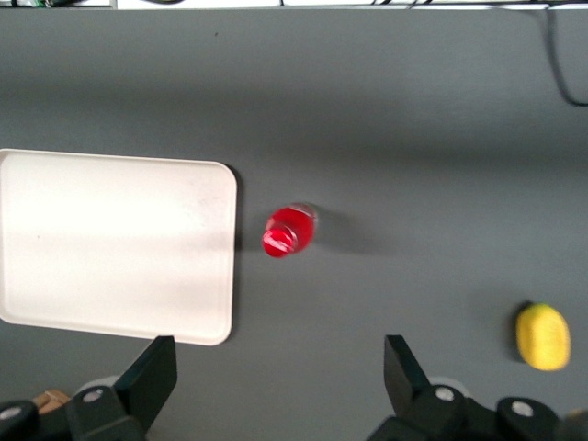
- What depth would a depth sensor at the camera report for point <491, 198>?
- 46.8 centimeters
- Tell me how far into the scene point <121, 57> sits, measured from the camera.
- 48.6 centimeters
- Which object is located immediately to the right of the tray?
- A small red bottle-like object is immediately to the right of the tray.
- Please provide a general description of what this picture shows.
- The picture shows a pale rectangular tray, a small red object and a yellow oval object on a grey surface, with black gripper parts visible along the lower edge.
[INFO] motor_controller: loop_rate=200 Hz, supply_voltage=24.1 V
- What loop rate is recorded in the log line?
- The recorded loop rate is 200 Hz.
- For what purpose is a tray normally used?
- Holding or carrying items
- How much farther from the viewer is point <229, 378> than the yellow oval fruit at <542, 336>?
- 8.3 centimeters
